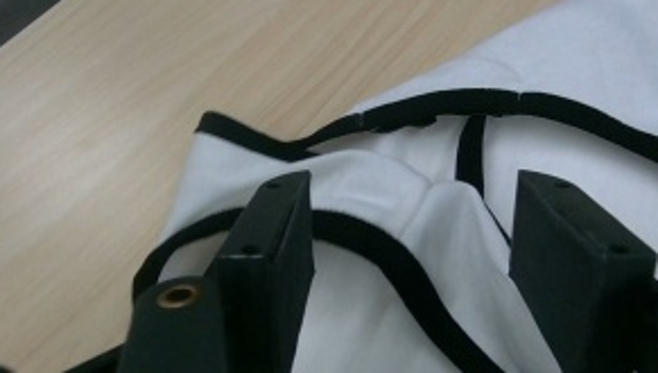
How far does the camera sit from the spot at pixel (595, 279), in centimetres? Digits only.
7
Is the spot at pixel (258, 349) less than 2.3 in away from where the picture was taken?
Nope.
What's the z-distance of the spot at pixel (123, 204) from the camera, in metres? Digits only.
0.18
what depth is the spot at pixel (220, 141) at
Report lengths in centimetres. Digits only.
18
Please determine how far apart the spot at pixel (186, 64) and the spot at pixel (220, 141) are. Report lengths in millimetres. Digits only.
42
